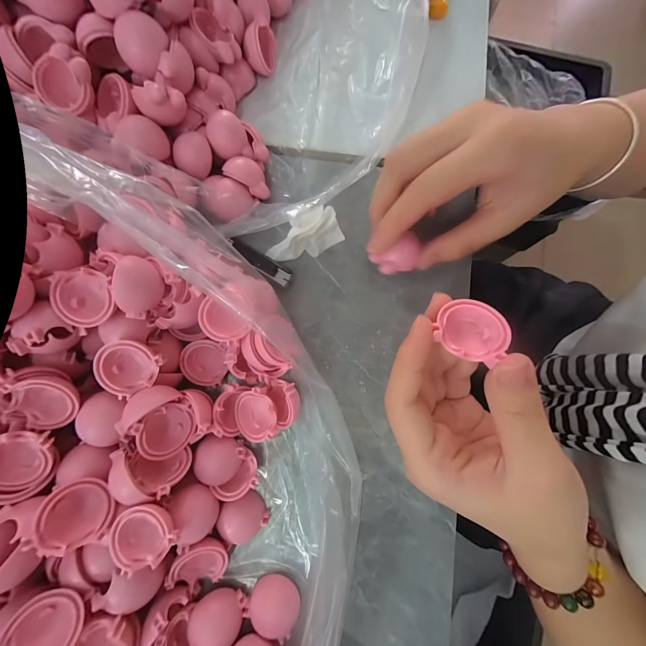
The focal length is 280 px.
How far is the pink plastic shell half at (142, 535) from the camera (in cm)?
14.2
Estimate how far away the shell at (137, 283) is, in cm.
14.8
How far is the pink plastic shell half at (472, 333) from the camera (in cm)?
12.8
